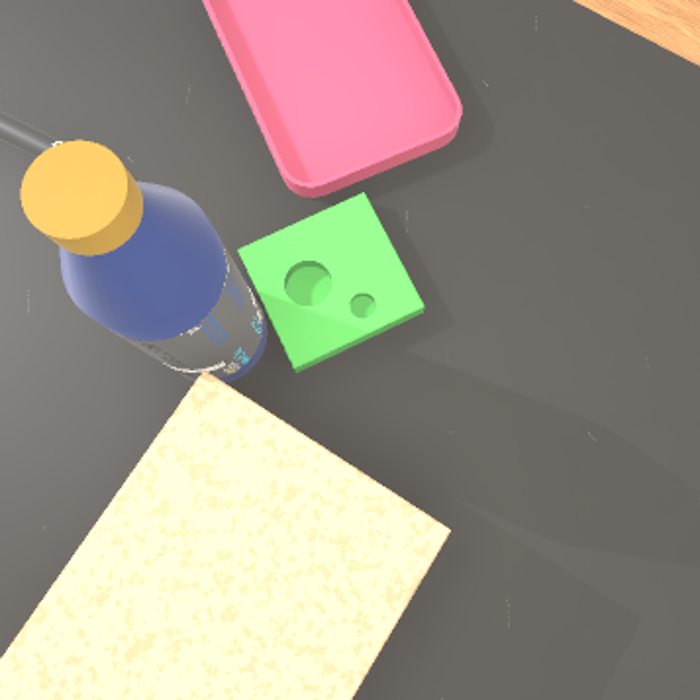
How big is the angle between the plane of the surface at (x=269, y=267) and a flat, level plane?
0 deg.
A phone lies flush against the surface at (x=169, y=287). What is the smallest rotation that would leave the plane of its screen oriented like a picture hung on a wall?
24 deg.
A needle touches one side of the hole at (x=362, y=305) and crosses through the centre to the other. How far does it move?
1.4 cm.
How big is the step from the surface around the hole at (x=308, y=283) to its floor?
1.0 cm.
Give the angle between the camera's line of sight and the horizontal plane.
78 deg.
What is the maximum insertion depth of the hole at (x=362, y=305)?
0.6 cm.
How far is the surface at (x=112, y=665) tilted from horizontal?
0 deg.
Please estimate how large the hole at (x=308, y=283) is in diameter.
2.6 cm.
